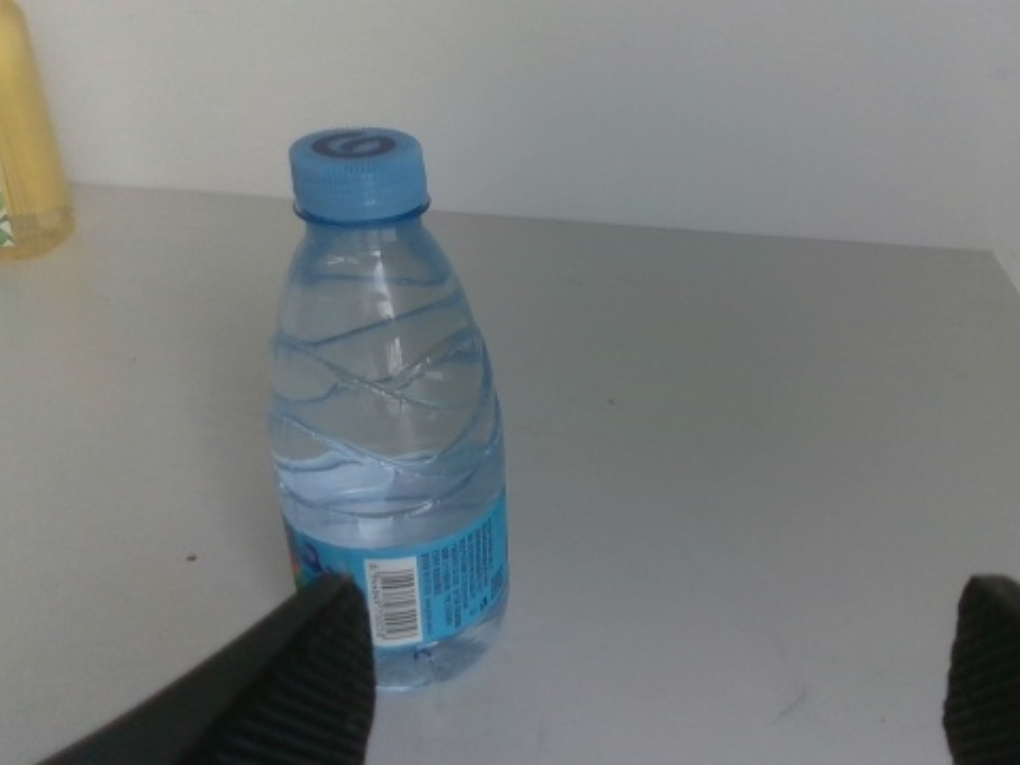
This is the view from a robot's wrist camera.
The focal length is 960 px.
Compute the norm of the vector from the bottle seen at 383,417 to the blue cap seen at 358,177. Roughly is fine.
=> roughly 61 mm
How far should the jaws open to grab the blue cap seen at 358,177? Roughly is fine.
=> About 29 mm across.
